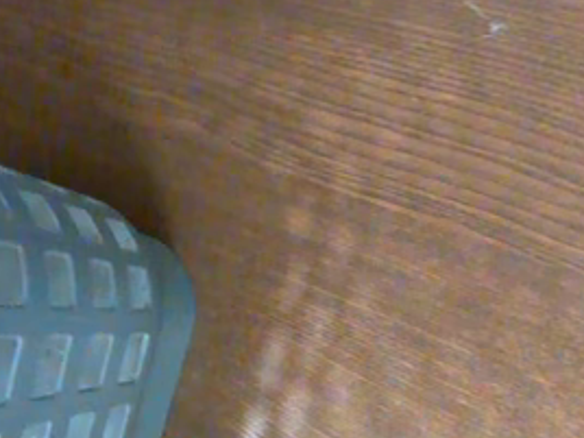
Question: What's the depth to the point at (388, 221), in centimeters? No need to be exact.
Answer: 31 cm

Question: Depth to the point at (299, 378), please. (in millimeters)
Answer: 318 mm

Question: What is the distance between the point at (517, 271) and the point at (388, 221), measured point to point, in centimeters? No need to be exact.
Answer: 6 cm

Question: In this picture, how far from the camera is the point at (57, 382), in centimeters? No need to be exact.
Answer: 26 cm

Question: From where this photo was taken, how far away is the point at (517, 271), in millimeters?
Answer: 275 mm

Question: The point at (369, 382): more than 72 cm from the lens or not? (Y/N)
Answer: N

